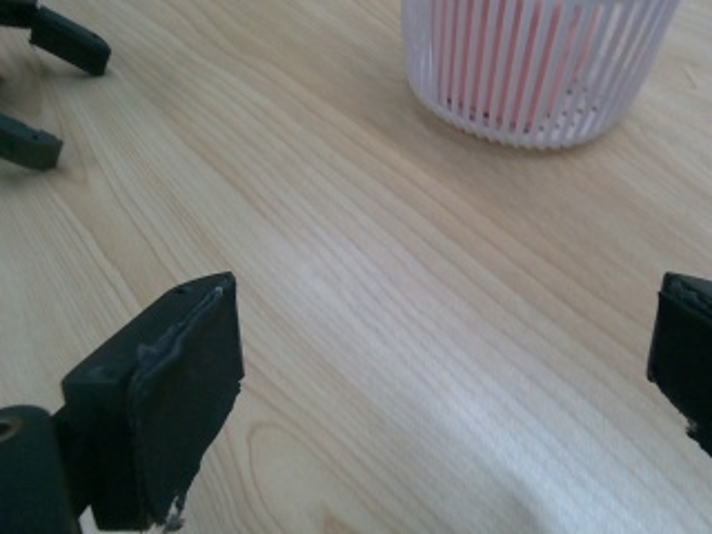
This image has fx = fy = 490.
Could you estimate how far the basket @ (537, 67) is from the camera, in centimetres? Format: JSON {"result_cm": 19.2}
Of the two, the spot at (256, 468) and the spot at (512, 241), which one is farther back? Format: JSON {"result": "spot at (512, 241)"}
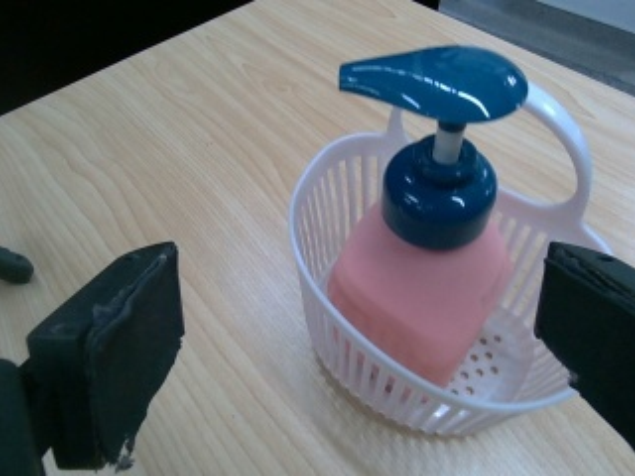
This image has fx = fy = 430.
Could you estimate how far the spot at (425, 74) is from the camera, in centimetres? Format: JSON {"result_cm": 10.8}
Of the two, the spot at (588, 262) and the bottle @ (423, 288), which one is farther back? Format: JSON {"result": "bottle @ (423, 288)"}
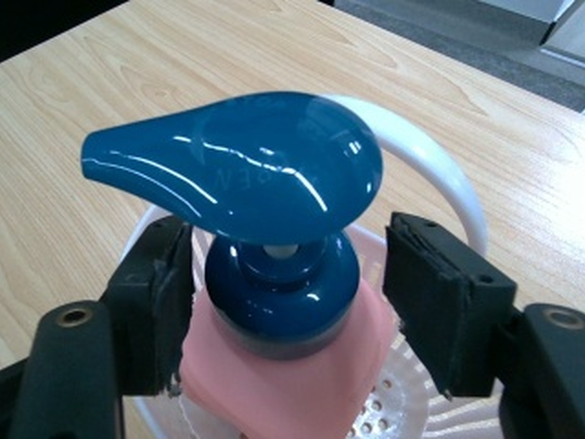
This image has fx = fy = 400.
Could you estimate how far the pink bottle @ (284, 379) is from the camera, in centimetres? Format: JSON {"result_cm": 9.1}
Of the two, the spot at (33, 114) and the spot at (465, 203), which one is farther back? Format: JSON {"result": "spot at (33, 114)"}
